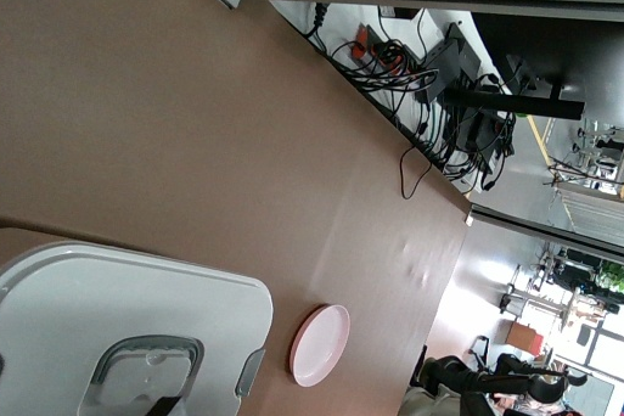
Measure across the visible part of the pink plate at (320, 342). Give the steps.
True size ≈ 17.8 cm
Edge pixels: (299, 383), (338, 306)
Size in the image = √((338 − 299)² + (383 − 306)²) = 86 px
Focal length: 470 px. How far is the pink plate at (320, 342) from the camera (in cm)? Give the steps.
Distance from the camera = focal length × true size ÷ size in the image = 470 × 17.8 ÷ 86 = 97.3 cm
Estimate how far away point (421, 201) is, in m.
1.255
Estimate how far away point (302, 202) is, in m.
0.843
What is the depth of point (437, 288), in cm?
156.6
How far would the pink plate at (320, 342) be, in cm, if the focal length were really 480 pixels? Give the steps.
Distance from the camera = focal length × true size ÷ size in the image = 480 × 17.8 ÷ 86 = 99.3 cm
